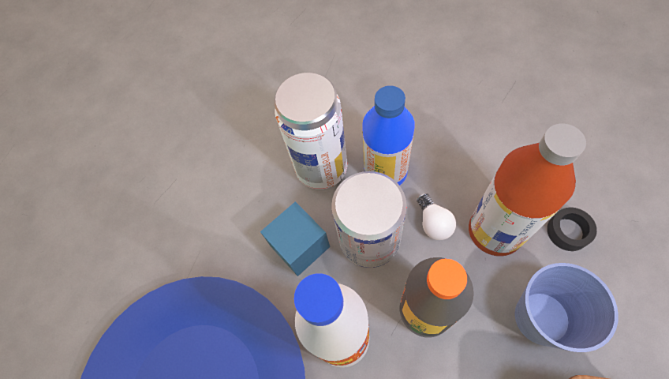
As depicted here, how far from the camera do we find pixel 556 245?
49.7cm

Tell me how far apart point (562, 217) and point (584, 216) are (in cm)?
2.5

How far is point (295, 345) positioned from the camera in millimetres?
457

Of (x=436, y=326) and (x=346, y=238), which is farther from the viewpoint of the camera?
(x=346, y=238)

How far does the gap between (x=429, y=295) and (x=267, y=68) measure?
1.429 feet

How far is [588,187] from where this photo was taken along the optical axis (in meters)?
0.53

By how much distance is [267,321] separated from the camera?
1.554 ft

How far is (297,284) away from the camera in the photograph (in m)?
0.50

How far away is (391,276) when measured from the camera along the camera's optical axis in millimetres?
499

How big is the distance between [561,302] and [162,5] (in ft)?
2.42

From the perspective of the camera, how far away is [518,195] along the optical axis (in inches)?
14.63

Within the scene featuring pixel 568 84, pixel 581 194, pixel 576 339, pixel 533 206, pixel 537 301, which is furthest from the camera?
pixel 568 84

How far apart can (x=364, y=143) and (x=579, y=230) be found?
0.27m

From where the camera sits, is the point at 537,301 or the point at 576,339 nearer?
the point at 576,339

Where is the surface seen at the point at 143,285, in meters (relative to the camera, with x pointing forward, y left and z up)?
(0.519, 0.232, -0.116)

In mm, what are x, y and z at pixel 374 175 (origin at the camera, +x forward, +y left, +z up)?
(433, -40, 14)

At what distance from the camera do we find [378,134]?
1.458ft

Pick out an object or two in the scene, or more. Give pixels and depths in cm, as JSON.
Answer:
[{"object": "bottle", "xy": [388, 134], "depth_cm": 44.1}, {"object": "cube", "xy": [296, 238], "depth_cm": 47.2}, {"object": "jar", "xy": [312, 129], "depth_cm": 42.7}, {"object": "can", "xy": [369, 218], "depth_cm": 41.4}]
